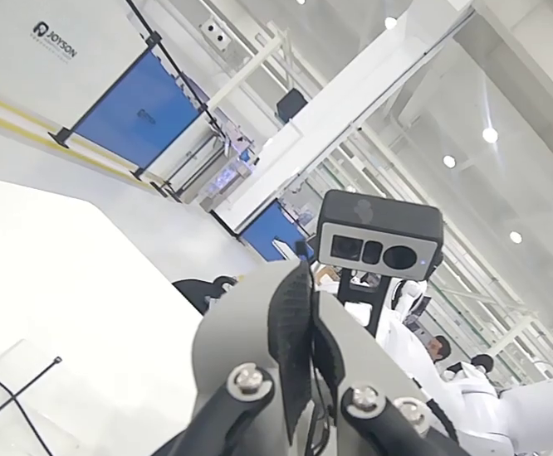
Which has more distance from the camera: the point at (66, 403) or the point at (245, 124)?
Answer: point at (245, 124)
Estimate depth: the point at (501, 352). Use inches.
Answer: 207.2
what is distance of the point at (293, 273) to the camera
Use inches.
Answer: 4.4
For the log: distance between the point at (501, 352) and the point at (357, 432)? Use inches.
Answer: 249.9
